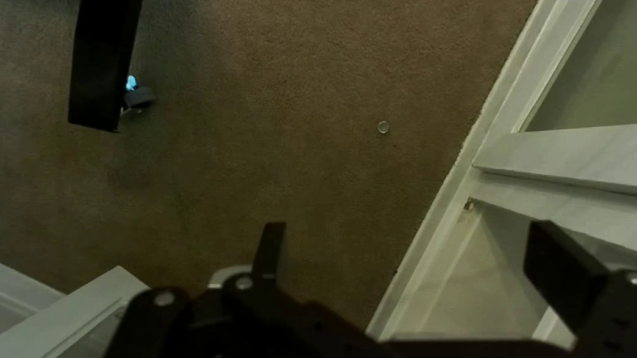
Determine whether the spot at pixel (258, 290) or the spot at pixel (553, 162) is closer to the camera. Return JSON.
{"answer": "spot at pixel (258, 290)"}
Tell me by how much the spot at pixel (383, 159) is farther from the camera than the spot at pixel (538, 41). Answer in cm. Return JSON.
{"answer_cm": 11.0}
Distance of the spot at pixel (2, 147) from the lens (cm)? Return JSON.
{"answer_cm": 82.4}
